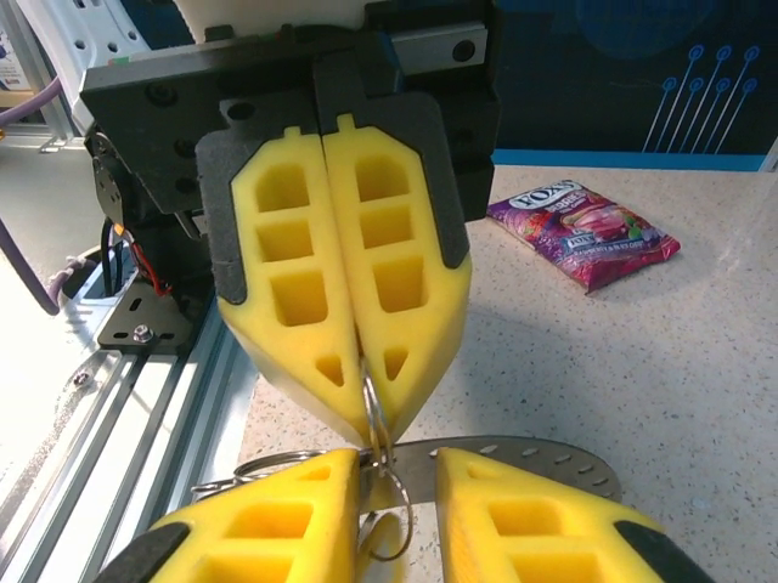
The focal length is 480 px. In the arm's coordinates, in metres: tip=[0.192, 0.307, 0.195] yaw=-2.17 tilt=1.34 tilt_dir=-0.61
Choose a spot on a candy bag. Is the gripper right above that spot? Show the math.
Candy bag: at (592, 237)
Going straight down, the gripper lands at: (397, 472)
Error right in the picture: about 0.195 m
Error up in the picture: about 0.330 m
Picture right, in the arm's axes = (cos(yaw), sin(yaw)) = (cos(-2.17), sin(-2.17)) = (-0.564, -0.826)
Picture up, in the arm's axes = (-sin(yaw), cos(yaw)) = (0.826, -0.564)
Move = error right * picture right + error up * picture up = 0.195 * (-0.564, -0.826) + 0.330 * (0.826, -0.564) = (0.163, -0.347) m
Goal = tip + move = (0.192, 0.307) + (0.163, -0.347) = (0.355, -0.040) m
Distance to move = sqrt(0.163^2 + (-0.347)^2) = 0.383 m
Lined up (within 0.02 m)? 0.383 >= 0.02, so no
